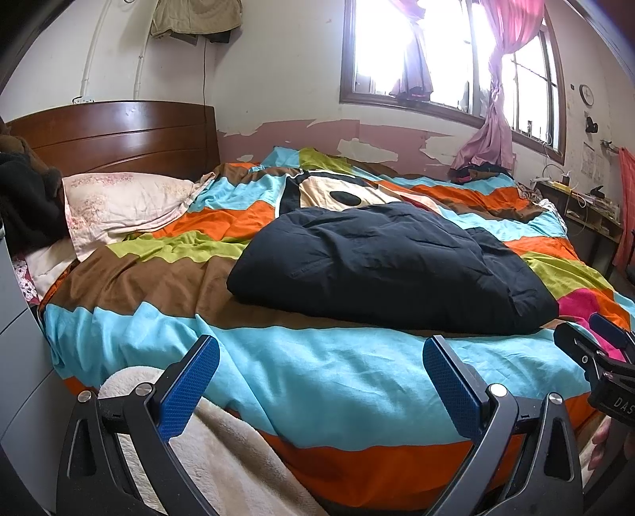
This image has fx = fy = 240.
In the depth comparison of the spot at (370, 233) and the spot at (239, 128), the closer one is the spot at (370, 233).
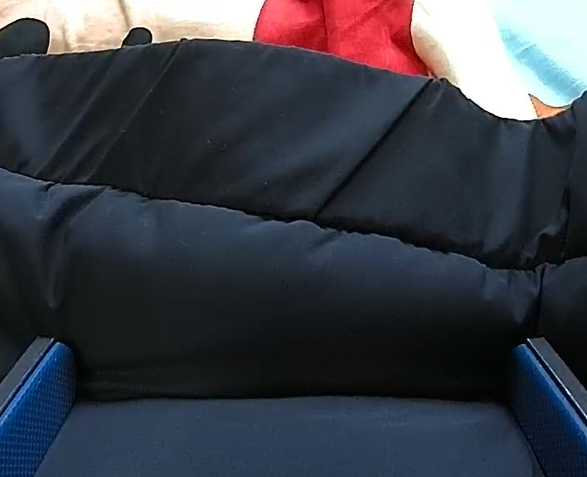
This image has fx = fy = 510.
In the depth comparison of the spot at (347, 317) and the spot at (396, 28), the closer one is the spot at (347, 317).
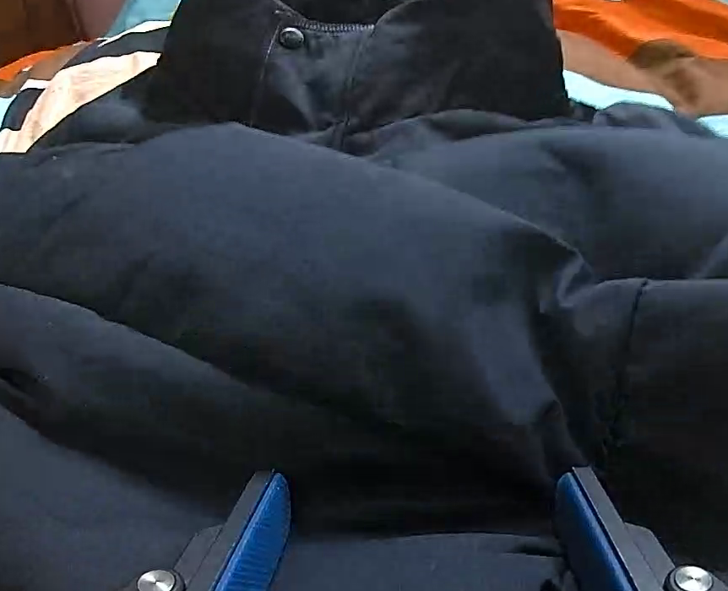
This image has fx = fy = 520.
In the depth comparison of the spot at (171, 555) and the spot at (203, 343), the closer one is the spot at (171, 555).
